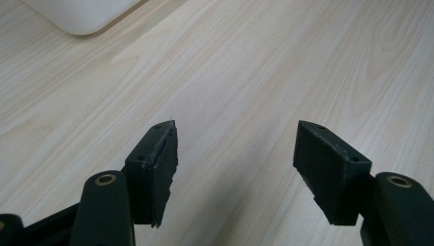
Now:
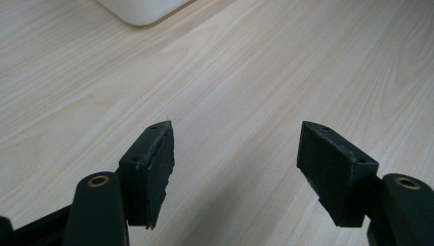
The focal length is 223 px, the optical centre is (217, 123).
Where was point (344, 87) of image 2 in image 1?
[311, 85]
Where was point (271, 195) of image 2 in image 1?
[229, 218]
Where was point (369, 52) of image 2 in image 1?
[338, 43]
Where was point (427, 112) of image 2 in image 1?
[401, 105]
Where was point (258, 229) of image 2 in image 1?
out of view
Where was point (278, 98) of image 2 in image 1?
[238, 105]
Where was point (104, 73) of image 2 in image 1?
[45, 93]
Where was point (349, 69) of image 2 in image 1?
[317, 64]
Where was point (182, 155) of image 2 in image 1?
hidden
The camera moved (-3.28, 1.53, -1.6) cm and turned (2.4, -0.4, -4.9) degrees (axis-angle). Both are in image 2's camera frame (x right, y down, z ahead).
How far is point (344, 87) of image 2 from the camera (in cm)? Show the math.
In image 1: (311, 85)
Lens distortion: small
Corrected for the turn = (311, 85) rotated by (-2.4, 0.4, 4.9) degrees = (315, 103)
Disparity in x = 315 − 344 = -29 px
Pixels from centre = 315 − 217 = 98 px
Depth = (focal length × move right − pixels from centre × move ahead) ÷ disparity = (223 × (-3.28) − 98 × (-1.6)) ÷ (-29) = (-731.44 − (-156.8)) ÷ (-29) = -574.64 ÷ (-29) = 19.8 cm
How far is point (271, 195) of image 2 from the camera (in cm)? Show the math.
In image 1: (229, 218)
Lens distortion: small
Corrected for the turn = (229, 218) rotated by (-2.4, 0.4, 4.9) degrees = (222, 230)
Disparity in x = 222 − 271 = -49 px
Pixels from centre = 222 − 217 = 5 px
Depth = (focal length × move right − pixels from centre × move ahead) ÷ disparity = (223 × (-3.28) − 5 × (-1.6)) ÷ (-49) = (-731.44 − (-8)) ÷ (-49) = -723.44 ÷ (-49) = 14.8 cm
